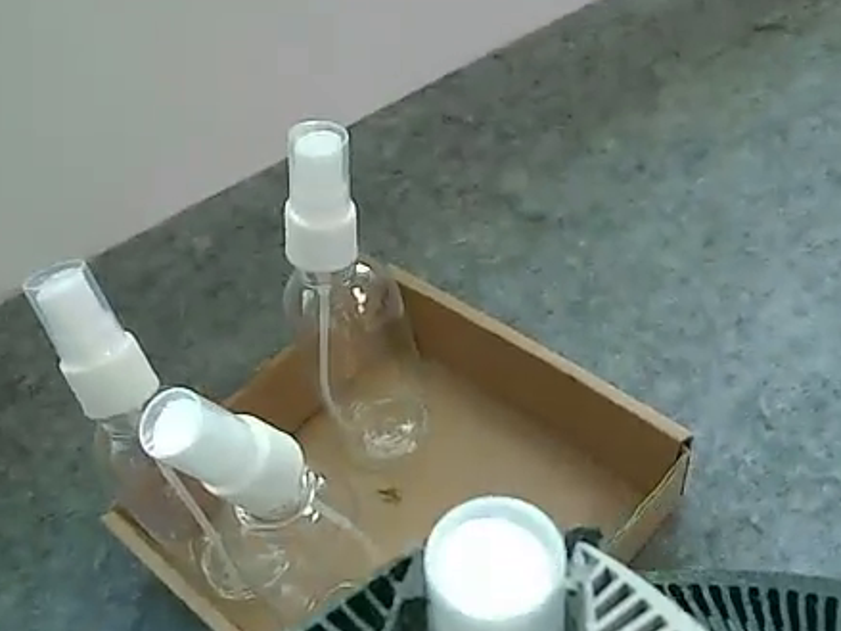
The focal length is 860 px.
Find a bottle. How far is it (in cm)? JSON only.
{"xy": [343, 307], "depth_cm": 29.8}
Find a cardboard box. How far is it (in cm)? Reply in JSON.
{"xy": [531, 428], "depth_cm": 33.0}
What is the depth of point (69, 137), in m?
0.424
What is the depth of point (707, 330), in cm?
34.2
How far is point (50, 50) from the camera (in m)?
0.394
